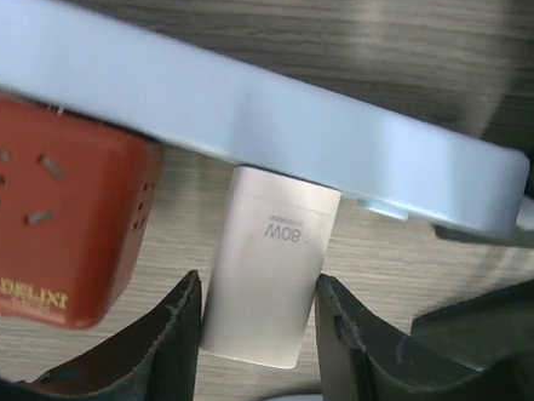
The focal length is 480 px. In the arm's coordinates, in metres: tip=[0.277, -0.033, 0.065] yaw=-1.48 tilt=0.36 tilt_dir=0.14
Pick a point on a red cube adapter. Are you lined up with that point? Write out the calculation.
Red cube adapter: pixel (15, 236)
Where the gripper would land: (262, 280)
Offset right in the image ≈ -0.063 m
Offset up in the image ≈ 0.026 m
Image right, in the arm's axes = (cos(yaw), sin(yaw)) = (cos(-1.48), sin(-1.48)) = (0.091, -0.996)
Image up, in the arm's axes = (-sin(yaw), cos(yaw)) = (0.996, 0.091)
Move = offset right · image right + offset up · image up = -0.063 · (0.091, -0.996) + 0.026 · (0.996, 0.091) = (0.020, 0.065) m
New position = tip + move = (0.277, -0.033) + (0.020, 0.065) = (0.297, 0.032) m
Distance to move = √(0.020² + 0.065²) = 0.068 m
Lined up (within 0.02 m)? 0.068 ≥ 0.02, so no
